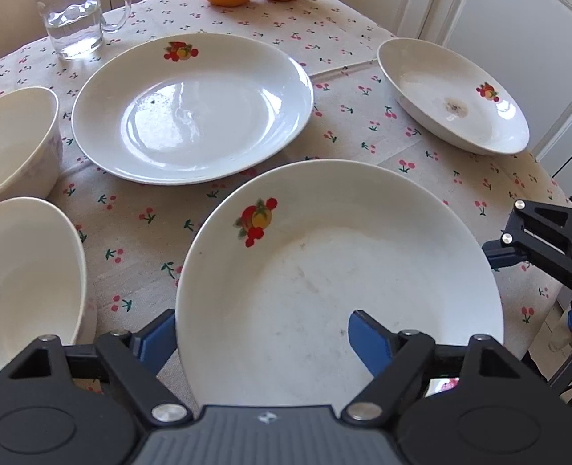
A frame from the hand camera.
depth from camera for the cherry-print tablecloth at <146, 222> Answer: 19.8 cm.
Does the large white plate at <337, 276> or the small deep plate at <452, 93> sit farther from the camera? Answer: The small deep plate.
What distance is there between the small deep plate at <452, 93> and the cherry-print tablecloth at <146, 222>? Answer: 34.1 cm.
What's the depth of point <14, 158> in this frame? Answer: 19.4 cm.
